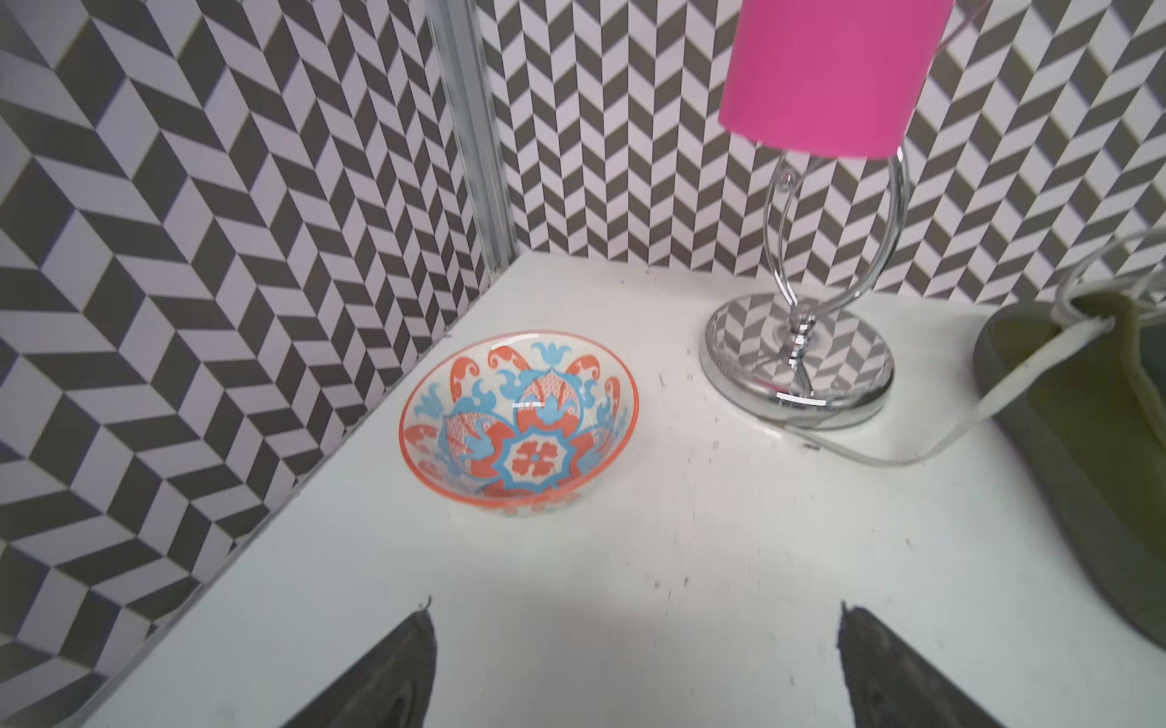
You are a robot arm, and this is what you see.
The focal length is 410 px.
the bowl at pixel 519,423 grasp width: 12 cm
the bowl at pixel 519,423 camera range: 27 cm
